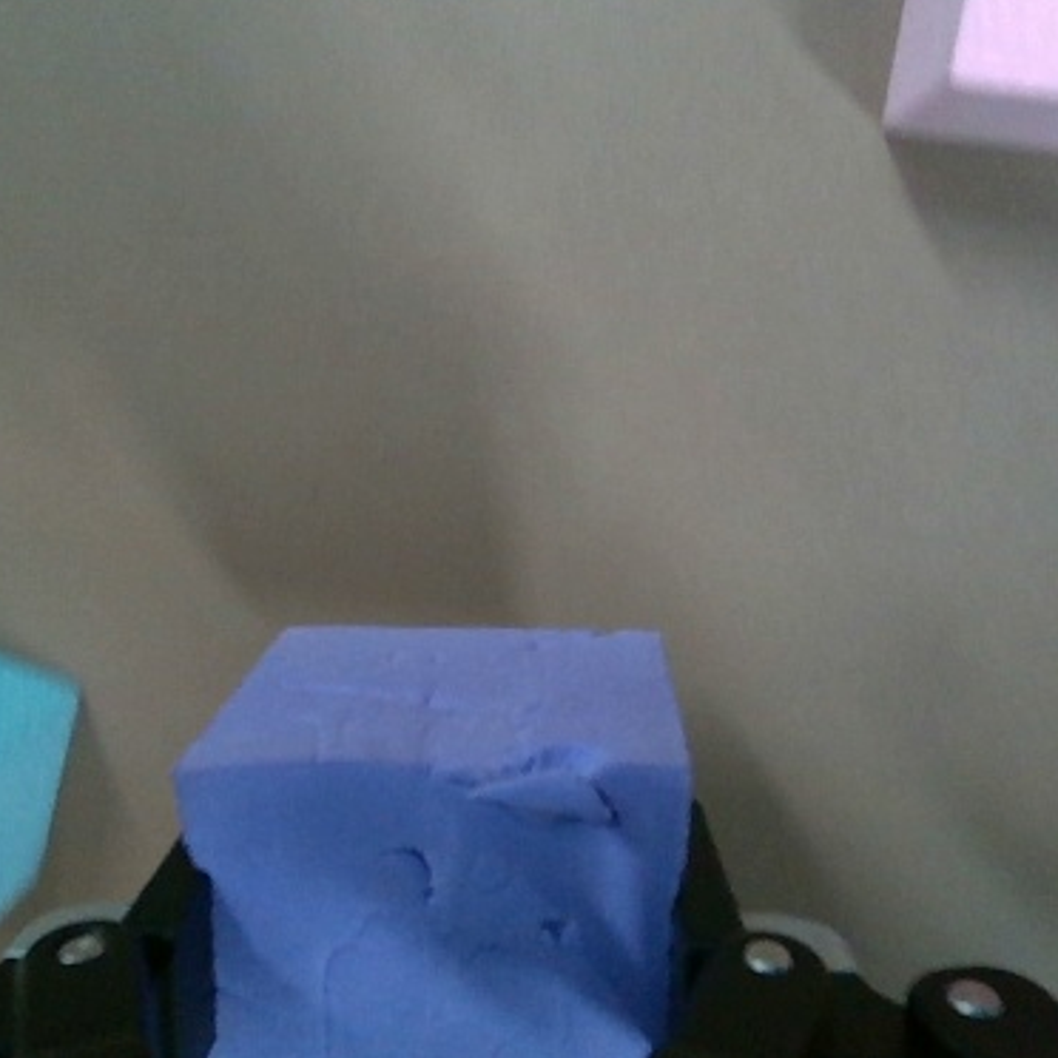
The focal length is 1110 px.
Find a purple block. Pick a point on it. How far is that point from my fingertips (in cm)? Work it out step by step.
Where the fingertips would meet: at (454, 886), depth ≈ 16.4 cm
Purple block: at (436, 820), depth ≈ 12.8 cm
Forward = object depth - fingertip depth = 12.8 - 16.4 = -3.6 cm
Right of the fingertips ≈ 0.0 cm
Down from the fingertips ≈ -2.2 cm
Straight-line distance = sqrt(forward^2 + right^2 + down^2) = sqrt((-3.6)^2 + 0.0^2 + (-2.2)^2) = 4.2 cm
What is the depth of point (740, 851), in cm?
28.7
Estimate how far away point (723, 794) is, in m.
0.284
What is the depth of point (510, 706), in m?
0.142
